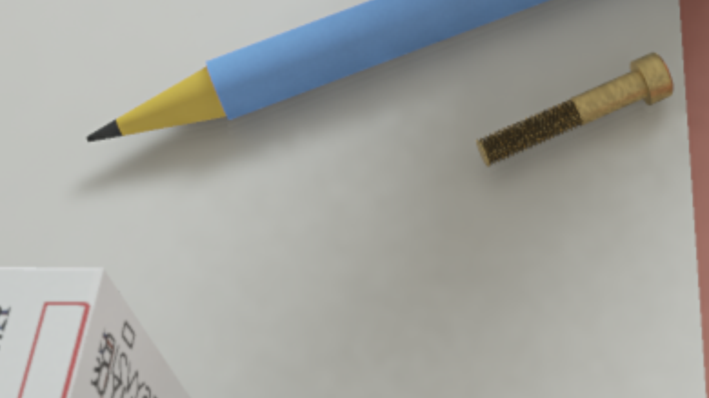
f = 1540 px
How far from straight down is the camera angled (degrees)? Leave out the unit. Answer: 36
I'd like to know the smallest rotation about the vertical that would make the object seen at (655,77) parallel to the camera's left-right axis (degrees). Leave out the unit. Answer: 21
